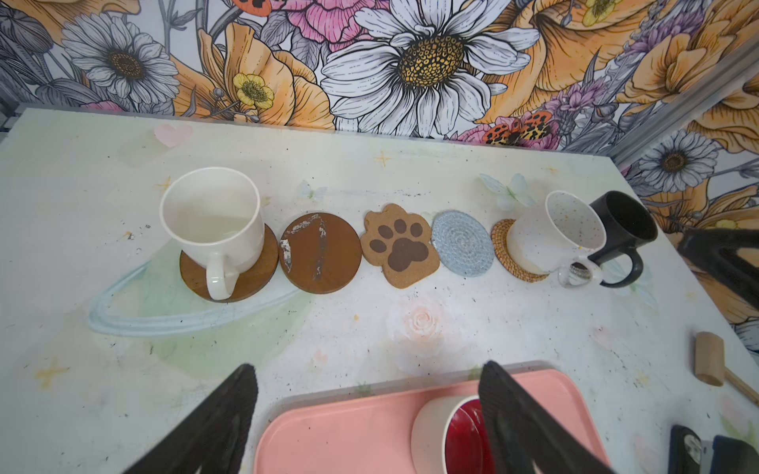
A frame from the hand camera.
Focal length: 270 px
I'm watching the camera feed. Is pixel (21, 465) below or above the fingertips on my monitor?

below

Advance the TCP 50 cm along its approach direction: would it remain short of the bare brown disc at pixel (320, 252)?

no

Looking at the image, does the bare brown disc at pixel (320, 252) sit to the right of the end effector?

no

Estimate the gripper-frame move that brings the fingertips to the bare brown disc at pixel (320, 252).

left by 6.2 cm, then down by 9.8 cm, then forward by 24.3 cm

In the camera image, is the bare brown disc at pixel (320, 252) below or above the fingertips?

above

